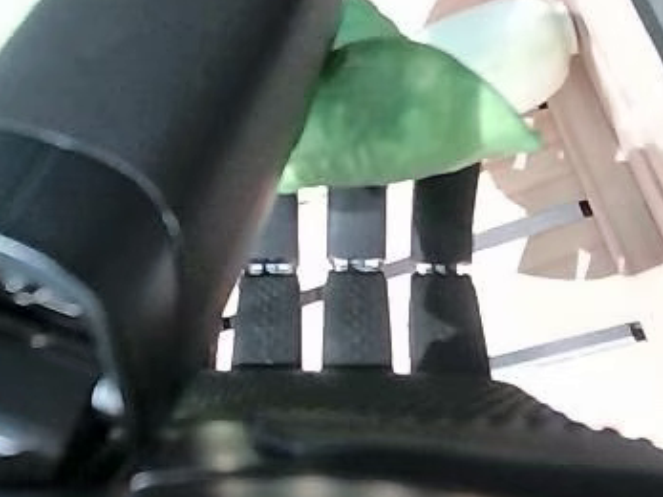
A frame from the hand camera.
Quick one: depth of the point at column 507, row 257, in centimeters?
=> 37.4 centimeters
How far into the scene is the point at column 566, row 199, counting from the camera, in centimeters?
=> 35.8 centimeters
In this image, which is closer: the point at column 537, row 199 or the point at column 41, row 260?
=> The point at column 41, row 260
Camera distance of the point at column 570, row 236, in centimeters?
=> 35.6 centimeters
